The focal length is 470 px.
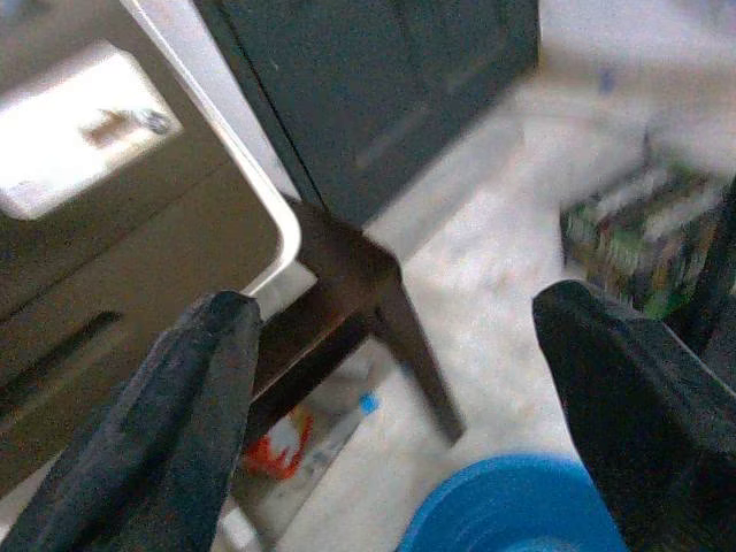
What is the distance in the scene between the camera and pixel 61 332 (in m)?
0.289

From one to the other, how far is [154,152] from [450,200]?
0.849 meters

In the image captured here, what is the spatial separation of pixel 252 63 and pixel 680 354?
86.7 centimetres

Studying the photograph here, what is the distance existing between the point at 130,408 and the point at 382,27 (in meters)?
0.994

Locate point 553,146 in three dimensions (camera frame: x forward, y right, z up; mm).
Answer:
(1049, 417, 287)

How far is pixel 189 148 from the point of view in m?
0.297

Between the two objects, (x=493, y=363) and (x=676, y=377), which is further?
(x=493, y=363)

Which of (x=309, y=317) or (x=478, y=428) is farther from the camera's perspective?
(x=478, y=428)

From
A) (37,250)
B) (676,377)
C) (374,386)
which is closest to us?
(676,377)

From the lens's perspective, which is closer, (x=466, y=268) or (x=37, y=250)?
(x=37, y=250)

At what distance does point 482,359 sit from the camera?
0.815 metres

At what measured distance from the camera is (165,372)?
0.068 metres

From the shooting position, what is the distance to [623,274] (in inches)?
26.79

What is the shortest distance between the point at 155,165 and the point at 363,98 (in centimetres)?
74.2

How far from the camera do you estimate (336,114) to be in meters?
0.938

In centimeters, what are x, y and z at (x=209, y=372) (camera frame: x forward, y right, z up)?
(7.1, -2.4, -1.5)

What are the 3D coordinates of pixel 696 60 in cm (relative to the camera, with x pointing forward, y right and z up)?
(96.6, 67.5, 44.1)

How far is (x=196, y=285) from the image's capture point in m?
0.325

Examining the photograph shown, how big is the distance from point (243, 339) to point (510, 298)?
0.827 metres

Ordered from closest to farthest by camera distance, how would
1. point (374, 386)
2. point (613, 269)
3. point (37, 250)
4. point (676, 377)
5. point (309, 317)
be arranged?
1. point (676, 377)
2. point (37, 250)
3. point (309, 317)
4. point (613, 269)
5. point (374, 386)

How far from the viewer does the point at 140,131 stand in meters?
0.280

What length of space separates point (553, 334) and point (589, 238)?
702mm

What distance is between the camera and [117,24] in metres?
0.265
